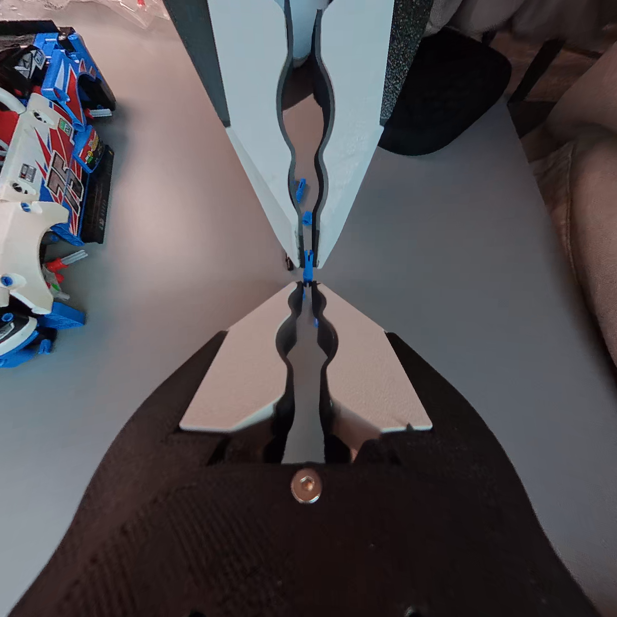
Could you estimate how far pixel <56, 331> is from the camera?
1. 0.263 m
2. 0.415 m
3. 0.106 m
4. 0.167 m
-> 4. 0.167 m
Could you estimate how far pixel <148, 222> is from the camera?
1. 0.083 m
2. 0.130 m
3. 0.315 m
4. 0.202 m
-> 4. 0.202 m
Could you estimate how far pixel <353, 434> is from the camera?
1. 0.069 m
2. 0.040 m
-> 1. 0.069 m
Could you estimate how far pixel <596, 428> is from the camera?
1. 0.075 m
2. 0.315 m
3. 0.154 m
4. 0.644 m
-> 3. 0.154 m
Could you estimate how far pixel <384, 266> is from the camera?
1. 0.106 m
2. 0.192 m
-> 2. 0.192 m
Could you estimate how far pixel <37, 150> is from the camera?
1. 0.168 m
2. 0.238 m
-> 1. 0.168 m
